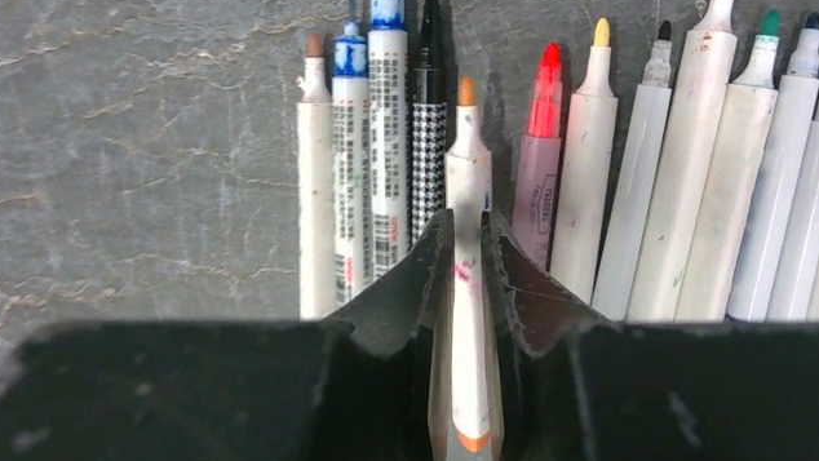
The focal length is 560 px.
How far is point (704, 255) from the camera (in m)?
0.149
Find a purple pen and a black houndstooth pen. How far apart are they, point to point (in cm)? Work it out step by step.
Purple pen: pixel (539, 150), depth ≈ 15.5 cm
Black houndstooth pen: pixel (429, 70), depth ≈ 15.9 cm
Difference across the image ≈ 3.8 cm
Depth difference = 15.9 - 15.5 = 0.4 cm
Distance = √(difference across the image² + depth difference²) = √(3.8² + 0.4²) = 3.8 cm
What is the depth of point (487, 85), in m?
0.163
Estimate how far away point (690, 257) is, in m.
0.151
